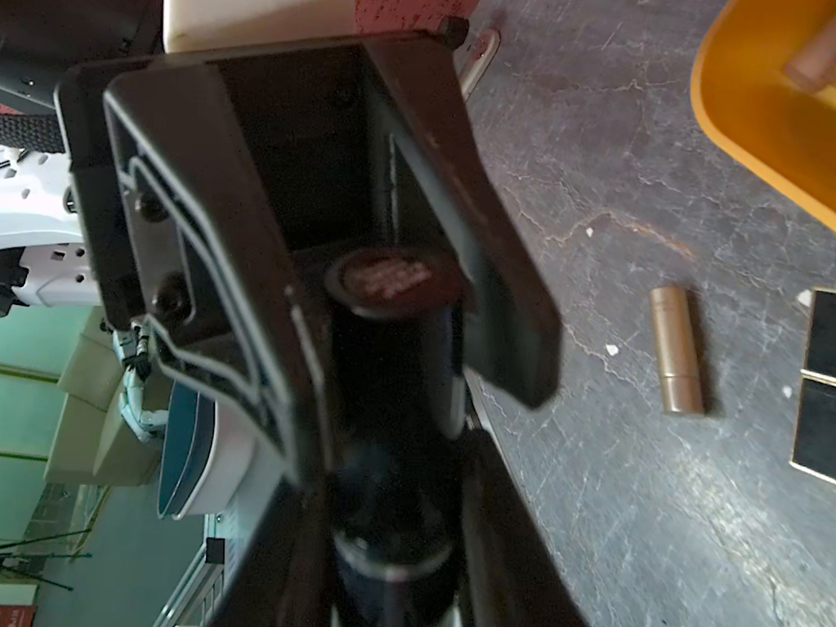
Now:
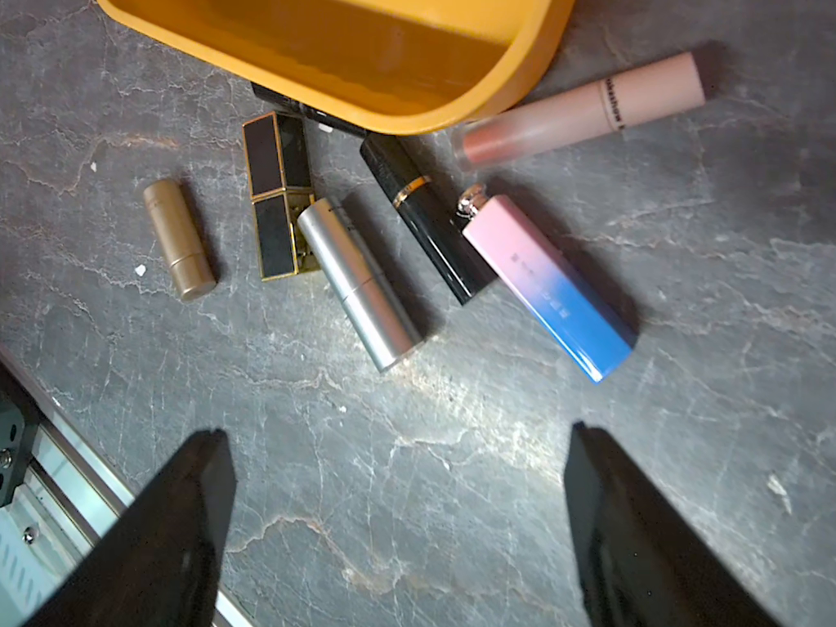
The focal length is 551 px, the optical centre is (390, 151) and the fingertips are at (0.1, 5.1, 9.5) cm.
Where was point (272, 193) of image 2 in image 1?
out of view
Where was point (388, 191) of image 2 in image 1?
out of view
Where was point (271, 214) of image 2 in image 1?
[835, 408]
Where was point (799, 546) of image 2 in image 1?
out of view
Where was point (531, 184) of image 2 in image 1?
out of view
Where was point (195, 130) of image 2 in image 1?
[723, 252]
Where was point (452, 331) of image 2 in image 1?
out of view
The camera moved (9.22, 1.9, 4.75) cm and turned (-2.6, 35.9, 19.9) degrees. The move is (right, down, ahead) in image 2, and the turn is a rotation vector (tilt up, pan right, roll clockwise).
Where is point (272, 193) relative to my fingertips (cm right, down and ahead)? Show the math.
Match in image 1: out of view, so can't triangulate
Depth ~ 26.5 cm
Right of the camera = (x - centre x) * depth / focal length = (272 - 390) * 26.5 / 551 = -5.7 cm
Down from the camera = (y - centre y) * depth / focal length = (193 - 151) * 26.5 / 551 = 2.0 cm
Offset = (right, down, depth) - fingertips = (-5.7, 2.0, 26.5) - (0.1, 5.1, 9.5) = (-5.8, -3.1, 17.0) cm
Is that point where the fingertips would close? no
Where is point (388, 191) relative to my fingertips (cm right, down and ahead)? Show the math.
Match in image 1: out of view, so can't triangulate
Depth ~ 23.9 cm
Right of the camera = (x - centre x) * depth / focal length = (388 - 390) * 23.9 / 551 = -0.1 cm
Down from the camera = (y - centre y) * depth / focal length = (191 - 151) * 23.9 / 551 = 1.7 cm
Offset = (right, down, depth) - fingertips = (-0.1, 1.7, 23.9) - (0.1, 5.1, 9.5) = (-0.2, -3.4, 14.4) cm
Is that point where the fingertips would close? no
